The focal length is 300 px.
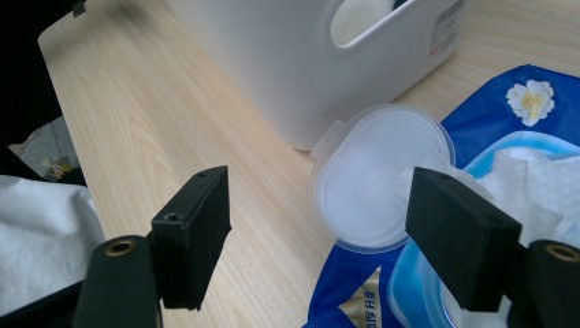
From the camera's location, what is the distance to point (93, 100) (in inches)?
14.16

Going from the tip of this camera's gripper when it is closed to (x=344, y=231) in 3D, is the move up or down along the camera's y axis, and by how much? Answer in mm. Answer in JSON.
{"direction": "down", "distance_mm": 29}

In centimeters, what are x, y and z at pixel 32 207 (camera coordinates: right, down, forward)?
(-31.1, 5.2, 35.7)

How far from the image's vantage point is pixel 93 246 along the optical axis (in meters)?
0.340

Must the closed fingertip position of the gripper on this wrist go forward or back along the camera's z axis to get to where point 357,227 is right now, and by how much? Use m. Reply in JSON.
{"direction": "forward", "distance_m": 0.044}

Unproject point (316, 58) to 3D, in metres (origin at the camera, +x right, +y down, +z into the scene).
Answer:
(0.013, -0.052, 0.147)

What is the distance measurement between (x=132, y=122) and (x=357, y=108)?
0.245 meters

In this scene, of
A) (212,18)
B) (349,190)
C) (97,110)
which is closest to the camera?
(212,18)

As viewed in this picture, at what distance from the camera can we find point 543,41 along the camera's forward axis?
21.8 centimetres

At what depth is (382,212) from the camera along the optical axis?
0.157 m

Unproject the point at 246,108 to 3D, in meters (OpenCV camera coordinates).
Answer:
(-0.040, -0.051, 0.276)

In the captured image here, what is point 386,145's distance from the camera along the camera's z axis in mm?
166

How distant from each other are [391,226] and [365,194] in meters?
0.021

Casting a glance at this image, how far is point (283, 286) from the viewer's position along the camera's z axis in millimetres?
190

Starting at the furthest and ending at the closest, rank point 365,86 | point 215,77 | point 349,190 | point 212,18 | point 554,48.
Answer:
1. point 215,77
2. point 554,48
3. point 365,86
4. point 349,190
5. point 212,18

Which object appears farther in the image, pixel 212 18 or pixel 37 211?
pixel 37 211

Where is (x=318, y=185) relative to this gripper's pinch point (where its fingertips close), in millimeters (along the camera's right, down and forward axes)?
(7, 5, 52)

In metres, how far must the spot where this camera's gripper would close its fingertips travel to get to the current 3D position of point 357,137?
0.067

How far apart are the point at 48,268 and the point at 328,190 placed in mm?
313

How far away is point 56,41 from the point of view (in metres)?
0.475

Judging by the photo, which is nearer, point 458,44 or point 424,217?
point 424,217

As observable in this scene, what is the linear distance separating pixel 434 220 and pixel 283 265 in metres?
0.131

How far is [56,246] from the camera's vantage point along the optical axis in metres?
0.320

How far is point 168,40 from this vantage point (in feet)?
1.231

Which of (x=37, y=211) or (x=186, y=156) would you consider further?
(x=37, y=211)

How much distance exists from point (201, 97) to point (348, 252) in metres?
0.222

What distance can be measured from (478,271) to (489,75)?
0.204 metres
